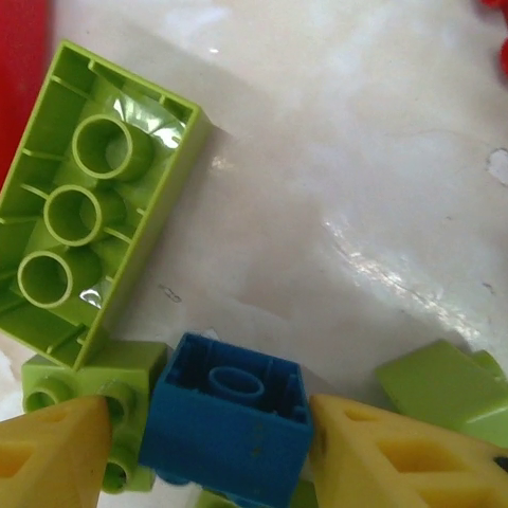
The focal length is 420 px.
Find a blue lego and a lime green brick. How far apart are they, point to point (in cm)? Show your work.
Blue lego: pixel (230, 428), depth ≈ 8.1 cm
Lime green brick: pixel (124, 370), depth ≈ 9.8 cm
Difference across the image ≈ 2.5 cm
Depth difference = 9.8 - 8.1 = 1.7 cm
Straight-line distance = √(difference across the image² + depth difference²) = √(2.5² + 1.7²) = 3.0 cm
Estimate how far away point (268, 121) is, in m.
0.10
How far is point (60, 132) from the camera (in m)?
0.10
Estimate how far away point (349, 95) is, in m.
0.10
